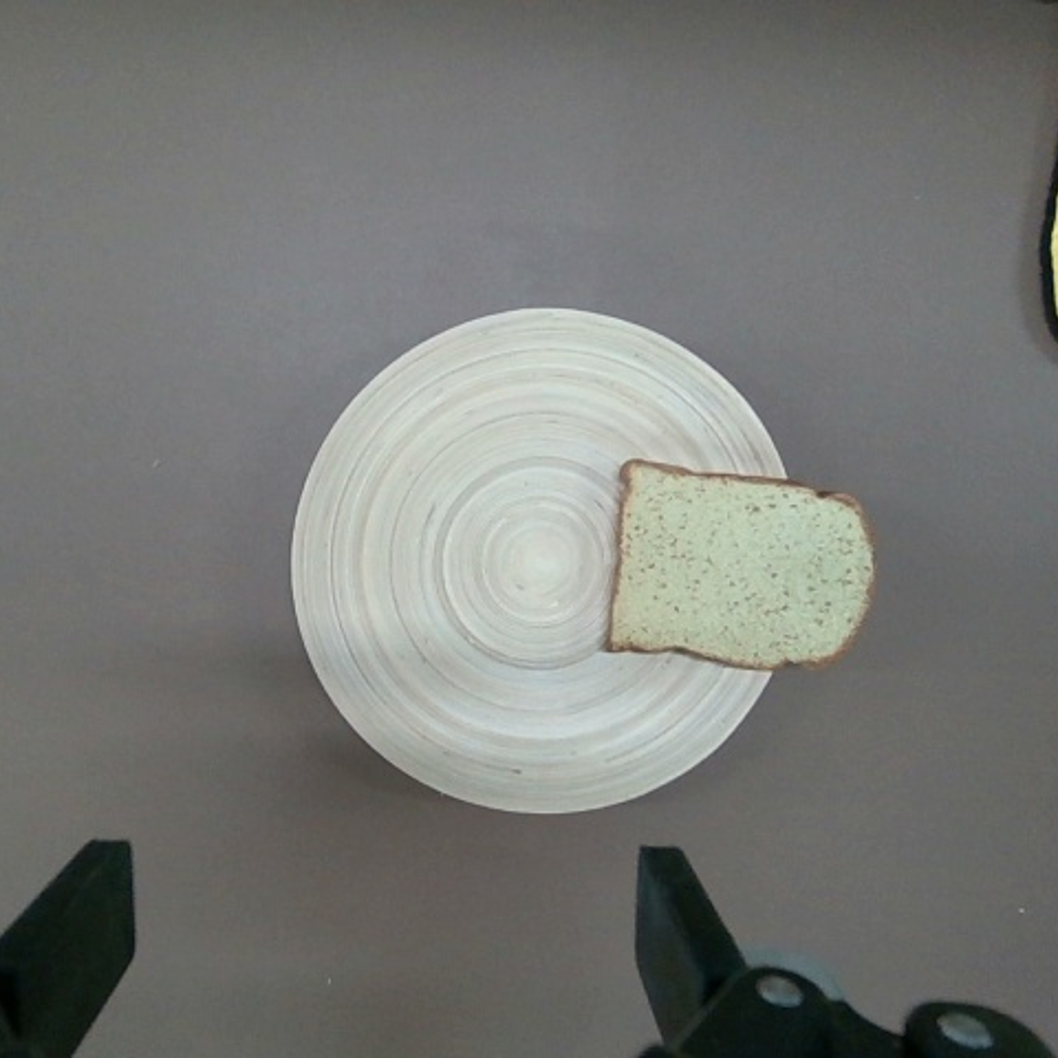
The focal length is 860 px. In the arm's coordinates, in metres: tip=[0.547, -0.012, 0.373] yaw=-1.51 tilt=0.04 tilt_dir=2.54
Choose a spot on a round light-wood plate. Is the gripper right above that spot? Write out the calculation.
Round light-wood plate: pixel (483, 574)
Where the gripper would land: (440, 570)
Offset right in the image ≈ 0.027 m
Offset up in the image ≈ -0.004 m
Image right, in the arm's axes = (cos(yaw), sin(yaw)) = (cos(-1.51), sin(-1.51)) = (0.061, -0.998)
Image up, in the arm's axes = (-sin(yaw), cos(yaw)) = (0.998, 0.061)
Move = offset right * image right + offset up * image up = 0.027 * (0.061, -0.998) + (-0.004) * (0.998, 0.061) = (-0.002, -0.027) m
Target = tip + move = (0.547, -0.012) + (-0.002, -0.027) = (0.545, -0.039) m
Length of the move = sqrt((-0.002)^2 + (-0.027)^2) = 0.027 m
Lined up (within 0.02 m)? 0.027 >= 0.02, so no
